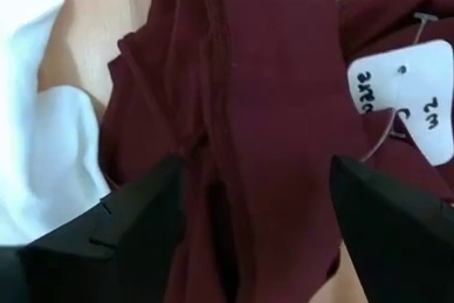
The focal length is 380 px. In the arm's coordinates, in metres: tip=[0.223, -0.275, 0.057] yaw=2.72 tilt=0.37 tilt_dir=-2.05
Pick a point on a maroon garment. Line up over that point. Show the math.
Maroon garment: pixel (249, 91)
Where the gripper would land: (251, 171)
Gap right in the picture ~ -0.001 m
Gap up in the picture ~ 0.024 m
Picture right, in the arm's axes = (cos(yaw), sin(yaw)) = (cos(2.72), sin(2.72)) = (-0.912, 0.409)
Picture up, in the arm's axes = (-sin(yaw), cos(yaw)) = (-0.409, -0.912)
Move = gap right * picture right + gap up * picture up = -0.001 * (-0.912, 0.409) + 0.024 * (-0.409, -0.912) = (-0.009, -0.022) m
Goal = tip + move = (0.223, -0.275) + (-0.009, -0.022) = (0.214, -0.297) m
Length of the move = sqrt((-0.009)**2 + (-0.022)**2) = 0.024 m
Lined up to begin with (within 0.02 m)? 0.024 >= 0.02, so no
